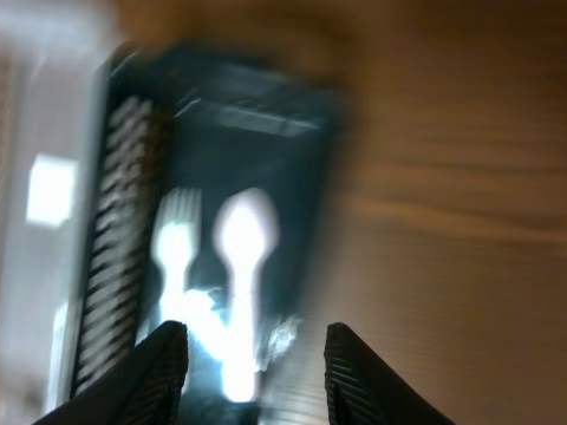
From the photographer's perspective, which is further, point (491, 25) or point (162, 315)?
point (162, 315)

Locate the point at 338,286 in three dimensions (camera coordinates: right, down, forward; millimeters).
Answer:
(40, 54, 287)

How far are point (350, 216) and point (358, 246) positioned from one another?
0.022 meters

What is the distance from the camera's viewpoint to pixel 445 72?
26.4cm

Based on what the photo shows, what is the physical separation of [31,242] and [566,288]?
1.318 feet

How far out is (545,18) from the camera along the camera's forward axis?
0.256 m

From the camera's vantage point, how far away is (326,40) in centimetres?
26.5

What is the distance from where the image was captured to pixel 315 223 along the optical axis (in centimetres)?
28.1

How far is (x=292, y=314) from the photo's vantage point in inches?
11.48

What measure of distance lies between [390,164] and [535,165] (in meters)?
0.094

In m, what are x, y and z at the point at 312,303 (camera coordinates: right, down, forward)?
(0.021, 0.069, 0.290)

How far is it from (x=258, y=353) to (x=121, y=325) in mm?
107

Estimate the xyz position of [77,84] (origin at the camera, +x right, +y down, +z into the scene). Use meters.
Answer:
(-0.157, -0.098, 0.278)

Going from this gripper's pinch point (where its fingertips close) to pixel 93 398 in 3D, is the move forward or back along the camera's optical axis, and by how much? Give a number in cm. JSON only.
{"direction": "back", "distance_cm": 3.8}

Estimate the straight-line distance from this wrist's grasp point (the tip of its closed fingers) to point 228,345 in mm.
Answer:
215

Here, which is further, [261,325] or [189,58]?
[261,325]

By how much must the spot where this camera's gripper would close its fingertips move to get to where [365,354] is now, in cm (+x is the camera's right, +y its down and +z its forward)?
(2.4, -0.6, -1.8)

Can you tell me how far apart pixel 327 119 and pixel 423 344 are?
6.99 inches

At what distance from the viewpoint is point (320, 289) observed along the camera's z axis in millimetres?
288

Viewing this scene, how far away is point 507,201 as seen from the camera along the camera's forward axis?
272mm

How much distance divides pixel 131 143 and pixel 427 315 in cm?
23.9

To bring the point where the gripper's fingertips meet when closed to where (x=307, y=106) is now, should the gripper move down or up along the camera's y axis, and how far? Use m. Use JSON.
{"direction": "up", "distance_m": 0.109}

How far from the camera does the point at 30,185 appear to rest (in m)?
0.291

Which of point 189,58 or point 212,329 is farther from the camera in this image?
point 212,329

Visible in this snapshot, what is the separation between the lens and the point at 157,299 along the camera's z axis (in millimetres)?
293
